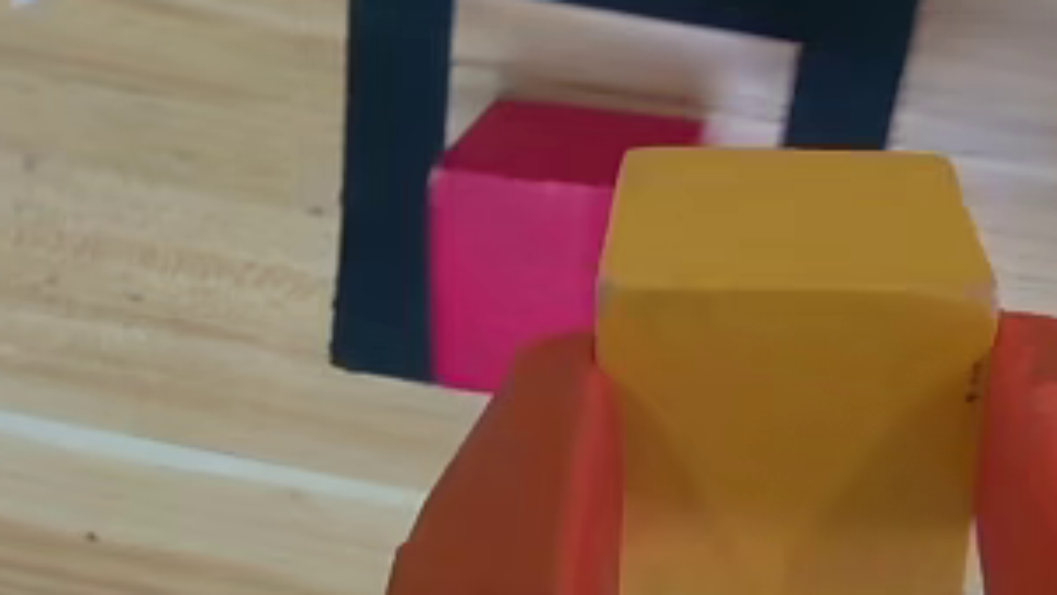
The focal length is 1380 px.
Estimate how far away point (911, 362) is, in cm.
13.6
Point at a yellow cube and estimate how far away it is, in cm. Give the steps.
Location: (796, 299)
Endpoints: (614, 385), (978, 385)
Apparent size = 978 - 614 = 364 px
Actual size ≈ 3.6 cm
Depth = focal length · actual size / apparent size = 1380 · 3.6 / 364 = 13.6 cm
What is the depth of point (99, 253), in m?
0.28
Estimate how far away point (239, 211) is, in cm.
26.9
